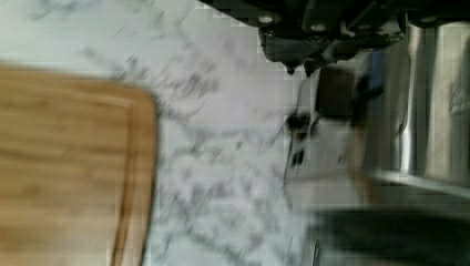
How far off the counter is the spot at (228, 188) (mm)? Its height is 0 millimeters.
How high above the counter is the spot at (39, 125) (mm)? Its height is 19 millimeters.
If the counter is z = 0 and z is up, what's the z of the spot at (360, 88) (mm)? Its height is 156 millimeters.
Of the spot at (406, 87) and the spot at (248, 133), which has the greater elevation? It's the spot at (406, 87).
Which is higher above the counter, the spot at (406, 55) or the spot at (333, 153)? The spot at (406, 55) is higher.
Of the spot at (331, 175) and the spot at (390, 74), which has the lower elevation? The spot at (331, 175) is lower.
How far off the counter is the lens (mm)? The camera is at 371 millimeters.
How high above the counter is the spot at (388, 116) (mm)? Its height is 173 millimeters.
